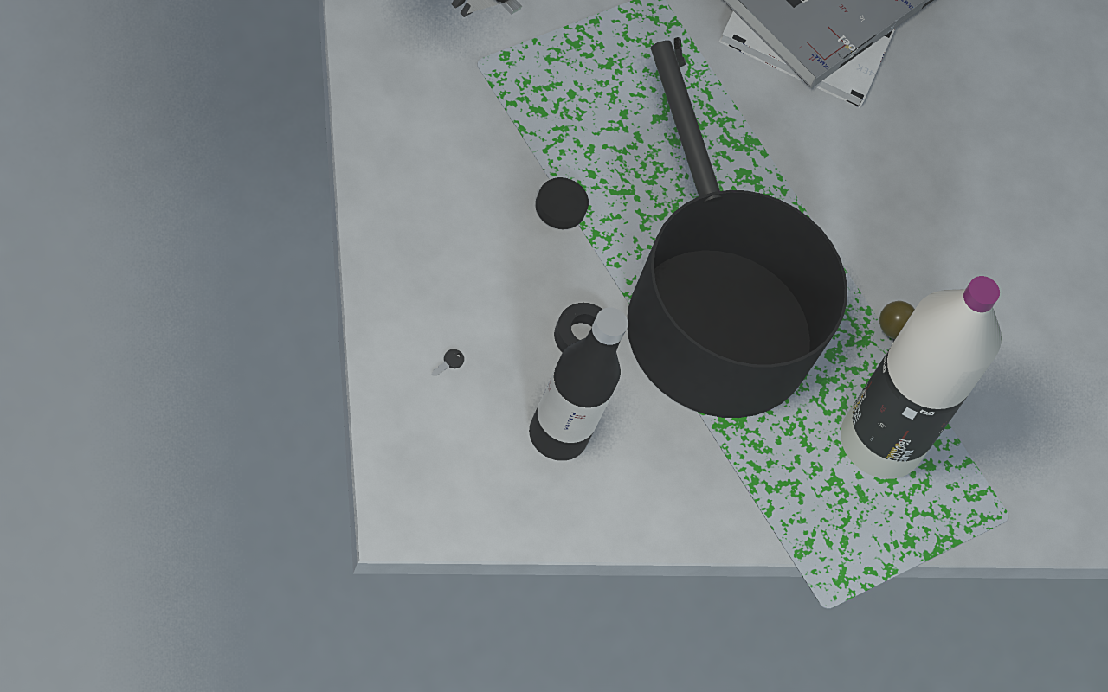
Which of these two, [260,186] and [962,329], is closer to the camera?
[962,329]

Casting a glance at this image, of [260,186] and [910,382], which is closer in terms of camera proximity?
[910,382]

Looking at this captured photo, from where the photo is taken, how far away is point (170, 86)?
4182 millimetres

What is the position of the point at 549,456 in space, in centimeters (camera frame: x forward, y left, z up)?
(300.4, 0.5, -10.8)

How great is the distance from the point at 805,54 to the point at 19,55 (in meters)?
1.336

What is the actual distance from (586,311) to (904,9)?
1.757ft

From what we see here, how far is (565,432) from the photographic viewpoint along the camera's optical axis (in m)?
2.957

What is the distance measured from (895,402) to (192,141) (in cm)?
148.1

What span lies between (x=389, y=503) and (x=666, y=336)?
0.316m

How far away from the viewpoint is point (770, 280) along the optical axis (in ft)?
10.345

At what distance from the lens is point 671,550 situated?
2.987 meters

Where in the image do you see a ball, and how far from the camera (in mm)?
[895,317], 3125 mm

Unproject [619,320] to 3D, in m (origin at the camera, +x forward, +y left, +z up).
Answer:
(2.826, -0.060, 0.023)

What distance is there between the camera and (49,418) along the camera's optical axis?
3.909 metres

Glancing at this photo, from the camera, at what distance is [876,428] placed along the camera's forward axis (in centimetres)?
300.9

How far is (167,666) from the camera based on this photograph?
378.4 cm

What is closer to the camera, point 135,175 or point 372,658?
point 372,658

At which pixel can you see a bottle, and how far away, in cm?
(923,380), 290.6 cm

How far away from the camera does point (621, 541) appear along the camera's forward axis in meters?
2.980
